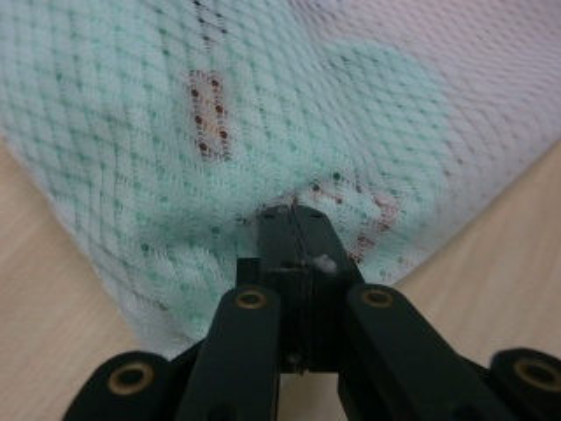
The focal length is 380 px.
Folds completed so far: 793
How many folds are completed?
793 folds
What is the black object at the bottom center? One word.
Gripper
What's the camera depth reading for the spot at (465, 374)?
0.053m
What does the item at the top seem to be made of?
Mesh-like fabric
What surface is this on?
A light wood-look surface
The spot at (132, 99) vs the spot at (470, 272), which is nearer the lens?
the spot at (132, 99)
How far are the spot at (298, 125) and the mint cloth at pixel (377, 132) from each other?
0.041m
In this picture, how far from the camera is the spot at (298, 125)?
0.130m
